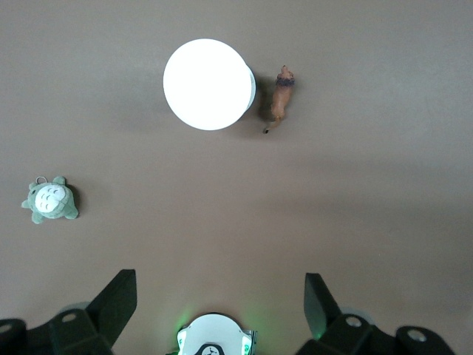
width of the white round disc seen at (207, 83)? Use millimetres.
That'd be about 116 mm.
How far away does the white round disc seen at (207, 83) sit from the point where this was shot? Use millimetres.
Roughly 368 mm.
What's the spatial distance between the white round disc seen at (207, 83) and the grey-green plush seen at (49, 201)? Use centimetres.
Roughly 45 cm in a straight line.
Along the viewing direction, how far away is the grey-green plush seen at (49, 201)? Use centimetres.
Roughly 60 cm from the viewpoint.
